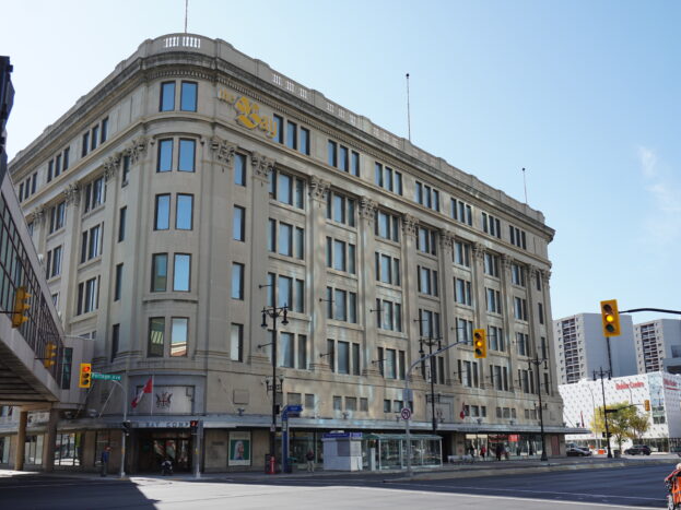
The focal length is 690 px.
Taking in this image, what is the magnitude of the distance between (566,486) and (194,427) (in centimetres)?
2213

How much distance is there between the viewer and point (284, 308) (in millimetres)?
46725

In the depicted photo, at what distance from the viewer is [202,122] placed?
170 feet

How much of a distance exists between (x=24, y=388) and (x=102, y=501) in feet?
71.3

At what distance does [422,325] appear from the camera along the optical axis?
6858cm

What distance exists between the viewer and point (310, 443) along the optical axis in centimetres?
5388

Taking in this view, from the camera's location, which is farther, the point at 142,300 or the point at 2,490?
the point at 142,300

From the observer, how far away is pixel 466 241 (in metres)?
78.4

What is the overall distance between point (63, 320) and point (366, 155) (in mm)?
31028

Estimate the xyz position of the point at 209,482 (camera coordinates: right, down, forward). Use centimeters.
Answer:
(-706, 1224, 3711)

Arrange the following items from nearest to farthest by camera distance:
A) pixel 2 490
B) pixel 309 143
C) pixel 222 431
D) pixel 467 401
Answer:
1. pixel 2 490
2. pixel 222 431
3. pixel 309 143
4. pixel 467 401

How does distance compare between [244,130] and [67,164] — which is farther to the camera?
[67,164]

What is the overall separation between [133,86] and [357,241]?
23.5m

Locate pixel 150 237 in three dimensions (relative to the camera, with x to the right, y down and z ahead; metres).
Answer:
(-13.85, -1.27, 50.12)

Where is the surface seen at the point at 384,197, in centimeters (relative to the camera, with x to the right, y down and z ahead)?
(423, -560, 6695)

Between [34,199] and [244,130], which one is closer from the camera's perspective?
[244,130]

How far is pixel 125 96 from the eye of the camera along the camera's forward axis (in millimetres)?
55997

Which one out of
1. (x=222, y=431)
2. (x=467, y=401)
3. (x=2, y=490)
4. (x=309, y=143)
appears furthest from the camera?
(x=467, y=401)

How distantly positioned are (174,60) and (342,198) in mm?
19628

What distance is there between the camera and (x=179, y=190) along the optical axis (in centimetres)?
5065

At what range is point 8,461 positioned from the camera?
65668 millimetres

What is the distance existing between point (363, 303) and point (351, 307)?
1280 millimetres

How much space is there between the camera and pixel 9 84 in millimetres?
6988
